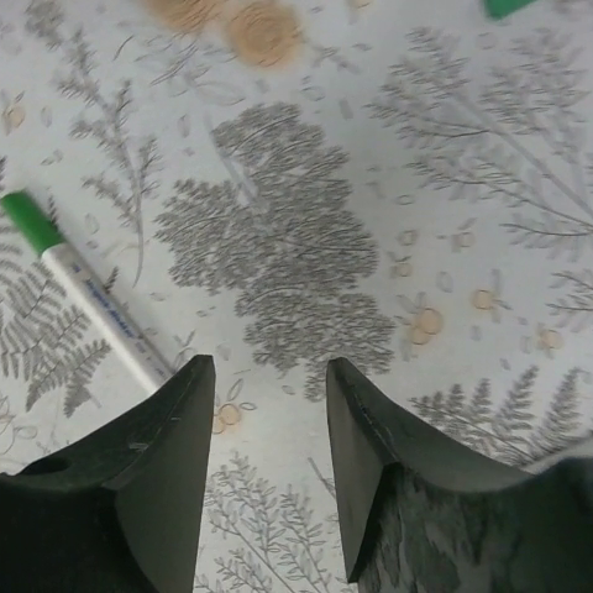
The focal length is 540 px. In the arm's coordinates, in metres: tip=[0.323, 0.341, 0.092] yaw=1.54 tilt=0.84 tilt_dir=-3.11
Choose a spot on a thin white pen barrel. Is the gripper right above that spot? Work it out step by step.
Thin white pen barrel: pixel (124, 336)
Spot straight below the gripper: (287, 338)
Error right in the picture ≈ -0.071 m
Error up in the picture ≈ 0.001 m
Picture right, in the arm's axes = (cos(yaw), sin(yaw)) = (cos(1.54), sin(1.54)) = (0.031, 1.000)
Picture up, in the arm's axes = (-sin(yaw), cos(yaw)) = (-1.000, 0.031)
Move = error right · picture right + error up · picture up = -0.071 · (0.031, 1.000) + 0.001 · (-1.000, 0.031) = (-0.003, -0.071) m
Target = tip + move = (0.323, 0.341) + (-0.003, -0.071) = (0.320, 0.270) m
Length of the move = √((-0.003)² + (-0.071)²) = 0.071 m
Lined up (within 0.02 m)? 0.071 ≥ 0.02, so no
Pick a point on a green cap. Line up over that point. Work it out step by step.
Green cap: pixel (37, 227)
Spot straight below the gripper: (287, 338)
Error right in the picture ≈ -0.108 m
Error up in the picture ≈ 0.049 m
Picture right, in the arm's axes = (cos(yaw), sin(yaw)) = (cos(1.54), sin(1.54)) = (0.031, 1.000)
Picture up, in the arm's axes = (-sin(yaw), cos(yaw)) = (-1.000, 0.031)
Move = error right · picture right + error up · picture up = -0.108 · (0.031, 1.000) + 0.049 · (-1.000, 0.031) = (-0.052, -0.106) m
Target = tip + move = (0.323, 0.341) + (-0.052, -0.106) = (0.271, 0.235) m
Length of the move = √((-0.052)² + (-0.106)²) = 0.118 m
Lined up before the move (within 0.02 m)? 0.118 ≥ 0.02, so no
